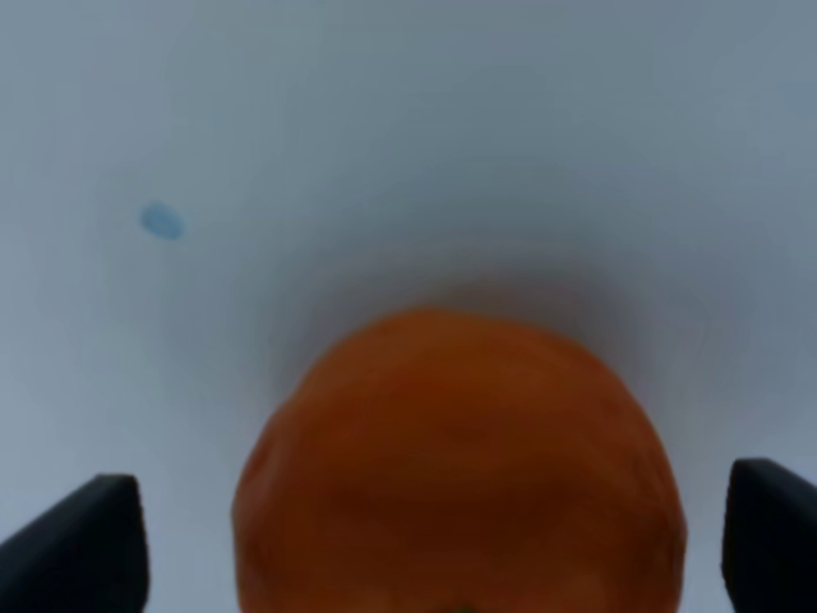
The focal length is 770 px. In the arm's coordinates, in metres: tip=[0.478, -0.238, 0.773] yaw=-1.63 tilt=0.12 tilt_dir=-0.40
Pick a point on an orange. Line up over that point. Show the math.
Orange: at (461, 471)
Going straight down, the gripper lands at: (437, 509)
Gap right in the image ~ 0.002 m
Gap up in the image ~ 0.009 m
Image right, in the arm's axes = (cos(yaw), sin(yaw)) = (cos(-1.63), sin(-1.63)) = (-0.059, -0.998)
Image up, in the arm's axes = (-sin(yaw), cos(yaw)) = (0.998, -0.059)
Move = gap right * image right + gap up * image up = 0.002 * (-0.059, -0.998) + 0.009 * (0.998, -0.059) = (0.009, -0.003) m
New position = tip + move = (0.478, -0.238) + (0.009, -0.003) = (0.487, -0.241) m
Length of the move = sqrt(0.009**2 + (-0.003)**2) = 0.009 m
Lined up to begin with (within 0.02 m)? 0.009 < 0.02, so yes
